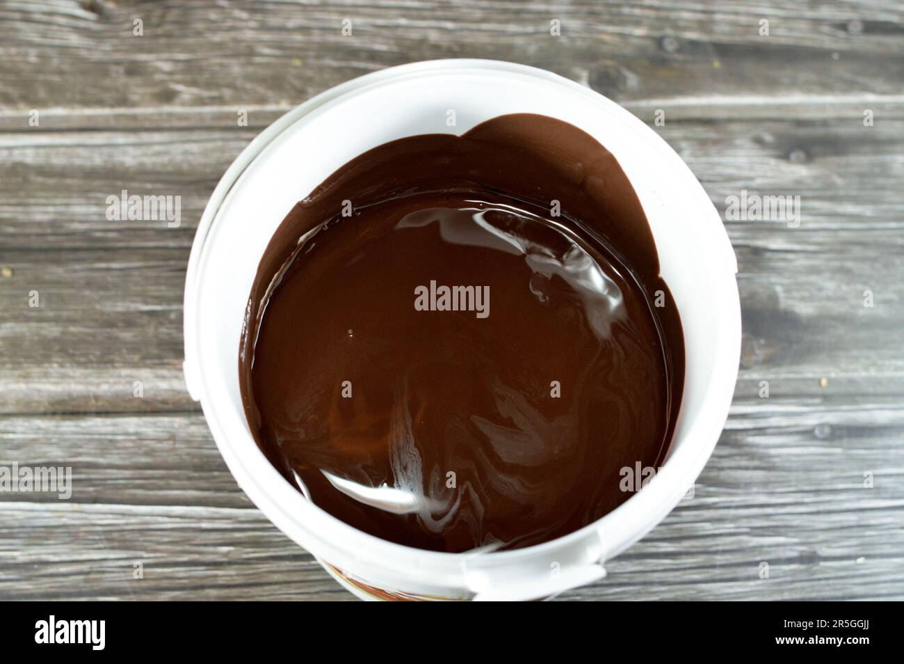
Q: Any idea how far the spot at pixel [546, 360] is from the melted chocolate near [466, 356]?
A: 28 mm
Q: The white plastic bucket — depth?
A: 338 mm
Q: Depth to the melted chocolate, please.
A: 353 mm
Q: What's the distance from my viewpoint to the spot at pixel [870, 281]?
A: 423 mm
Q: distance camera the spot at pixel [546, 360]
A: 352 mm
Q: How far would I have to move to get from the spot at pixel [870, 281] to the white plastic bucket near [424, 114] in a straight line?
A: 212 mm
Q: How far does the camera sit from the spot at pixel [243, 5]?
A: 424 mm
